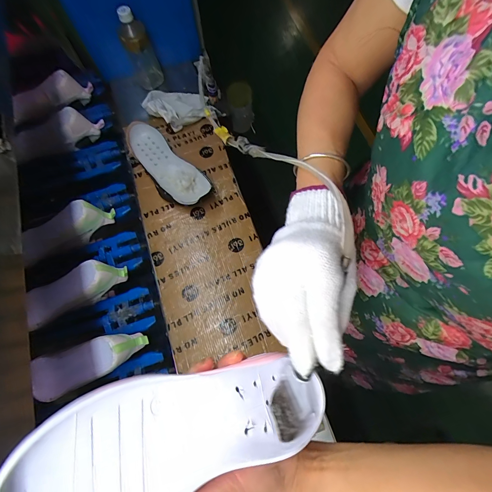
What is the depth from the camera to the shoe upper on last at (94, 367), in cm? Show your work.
Edge pixels: (31, 384), (148, 343)
Physical size across the line of sight: about 22.5 cm
Size in pixels = sqrt((148 - 31)^2 + (384 - 343)^2) = 124 px
Focal length: about 290 px
Distance from the camera = focal length * physical size / size in pixels = 290 * 22.5 / 124 = 52.6 cm
